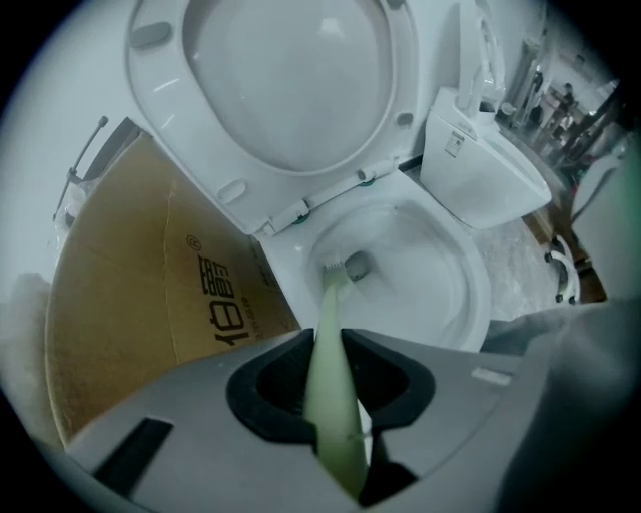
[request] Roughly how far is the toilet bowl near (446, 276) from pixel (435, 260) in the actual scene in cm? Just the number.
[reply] 4.3
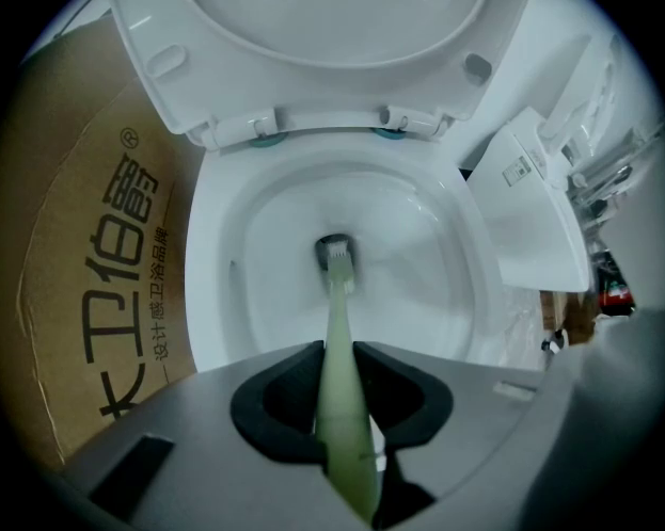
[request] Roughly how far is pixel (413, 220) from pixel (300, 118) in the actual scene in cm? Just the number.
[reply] 21.4
